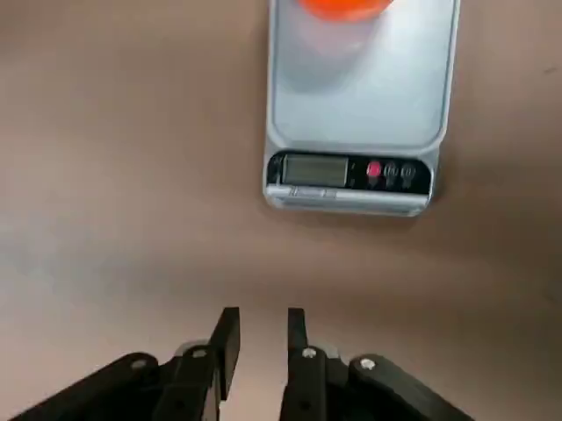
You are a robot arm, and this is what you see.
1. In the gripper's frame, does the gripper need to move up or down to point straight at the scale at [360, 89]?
In gripper coordinates, the vertical direction toward the scale at [360, 89] is up.
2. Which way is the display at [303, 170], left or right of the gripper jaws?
Looks like right.
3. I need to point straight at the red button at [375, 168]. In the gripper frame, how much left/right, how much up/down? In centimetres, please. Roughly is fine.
The sideways and vertical offset from the gripper's axis to the red button at [375, 168] is 9 cm to the right and 7 cm up.
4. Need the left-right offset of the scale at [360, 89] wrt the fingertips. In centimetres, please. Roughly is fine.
For the scale at [360, 89]: 7 cm to the right.
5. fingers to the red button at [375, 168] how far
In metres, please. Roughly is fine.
Roughly 0.18 m.
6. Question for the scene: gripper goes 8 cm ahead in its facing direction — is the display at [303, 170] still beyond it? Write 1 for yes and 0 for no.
1
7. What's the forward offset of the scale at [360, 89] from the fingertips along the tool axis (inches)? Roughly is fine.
5 in or so.
